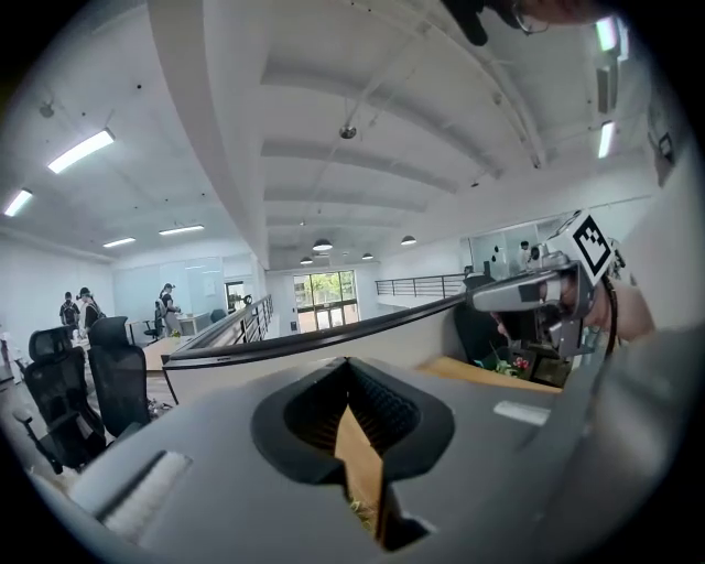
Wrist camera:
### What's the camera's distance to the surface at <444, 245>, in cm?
585.1 cm

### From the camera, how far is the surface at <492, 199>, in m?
4.125 m

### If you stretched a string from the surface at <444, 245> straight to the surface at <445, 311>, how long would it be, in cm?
600.8 cm

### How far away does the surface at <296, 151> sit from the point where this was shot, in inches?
103.6 in

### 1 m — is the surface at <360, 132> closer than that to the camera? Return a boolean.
False

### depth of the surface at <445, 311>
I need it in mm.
903 mm

